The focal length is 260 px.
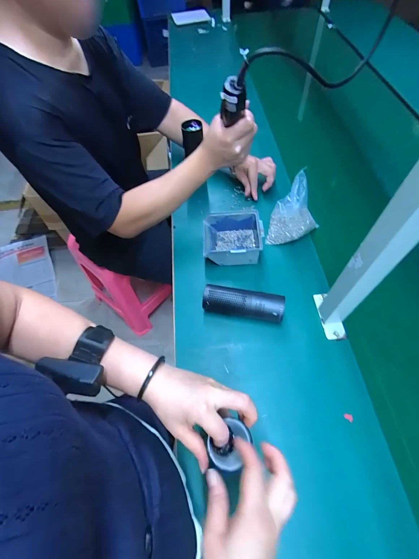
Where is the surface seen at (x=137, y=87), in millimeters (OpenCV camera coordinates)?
(-186, -499, 681)

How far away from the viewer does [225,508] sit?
0.859 ft

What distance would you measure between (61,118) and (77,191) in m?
0.13

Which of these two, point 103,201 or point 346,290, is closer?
point 346,290

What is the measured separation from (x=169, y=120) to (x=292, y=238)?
1.703ft

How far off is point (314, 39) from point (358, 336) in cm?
205.9

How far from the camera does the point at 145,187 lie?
55.1cm

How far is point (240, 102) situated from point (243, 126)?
41mm

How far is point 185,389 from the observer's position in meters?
0.30

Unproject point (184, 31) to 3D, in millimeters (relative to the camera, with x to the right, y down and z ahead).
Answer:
(-142, -1418, 1498)

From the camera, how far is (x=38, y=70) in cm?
48.4

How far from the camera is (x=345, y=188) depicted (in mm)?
1660

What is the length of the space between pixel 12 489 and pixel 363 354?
53.9 centimetres

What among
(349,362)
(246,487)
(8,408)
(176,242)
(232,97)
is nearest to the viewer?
(8,408)

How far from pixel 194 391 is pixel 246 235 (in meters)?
0.45

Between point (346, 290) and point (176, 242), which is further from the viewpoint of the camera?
point (176, 242)

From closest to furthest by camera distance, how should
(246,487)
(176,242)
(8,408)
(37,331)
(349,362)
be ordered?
(8,408)
(246,487)
(37,331)
(349,362)
(176,242)

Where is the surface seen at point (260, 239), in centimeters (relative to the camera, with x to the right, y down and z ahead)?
(11.5, -8.9, 58.9)

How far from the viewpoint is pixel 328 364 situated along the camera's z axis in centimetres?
49.9

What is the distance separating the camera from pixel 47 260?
155.0 centimetres

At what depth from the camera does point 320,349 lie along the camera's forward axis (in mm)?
514

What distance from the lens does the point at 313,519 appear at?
389mm
